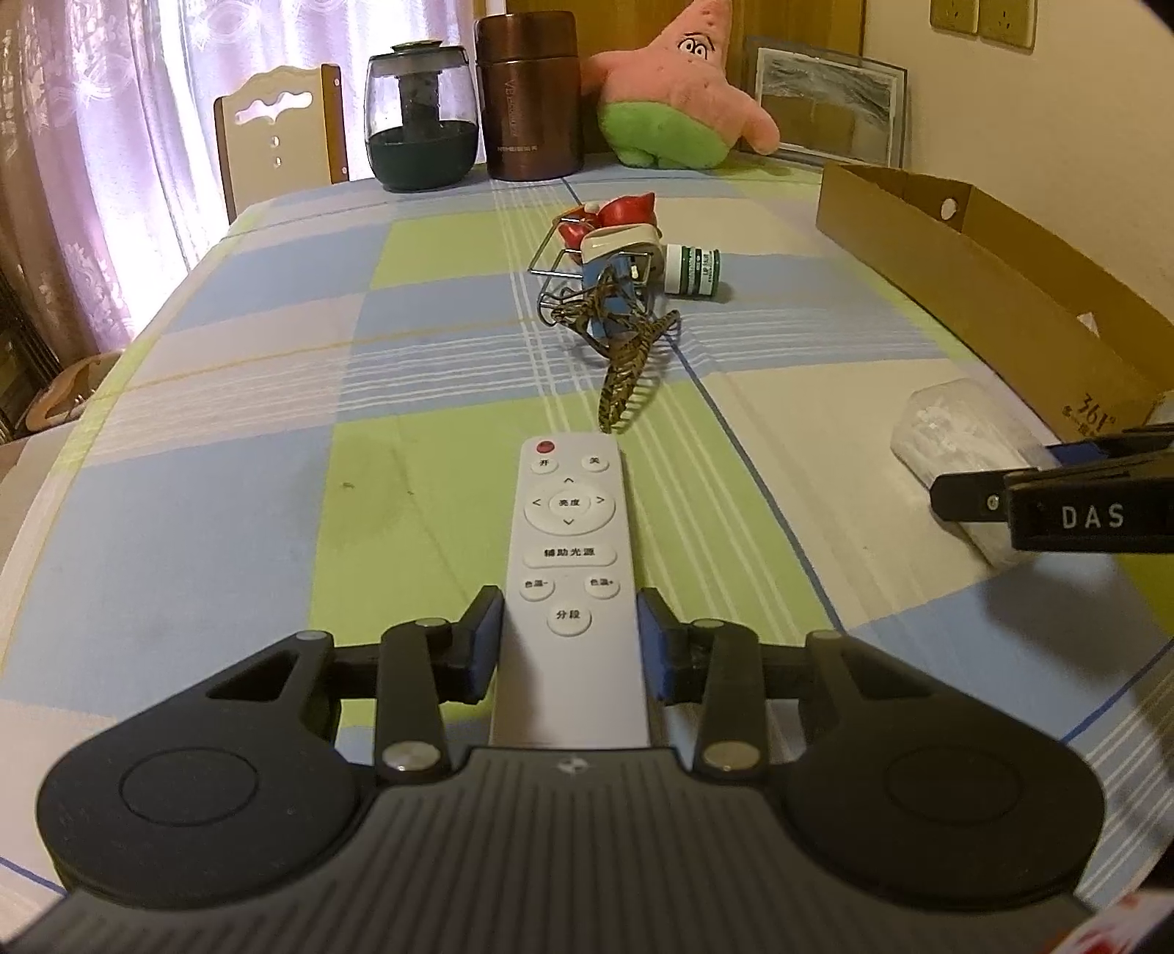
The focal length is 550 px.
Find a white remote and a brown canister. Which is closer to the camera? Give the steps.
White remote: pixel (569, 664), depth ≈ 13.4 cm
Brown canister: pixel (527, 54), depth ≈ 43.9 cm
Compare the depths: 13.4 < 43.9
Answer: white remote
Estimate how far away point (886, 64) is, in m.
0.473
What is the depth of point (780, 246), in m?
0.390
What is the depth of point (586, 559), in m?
0.162
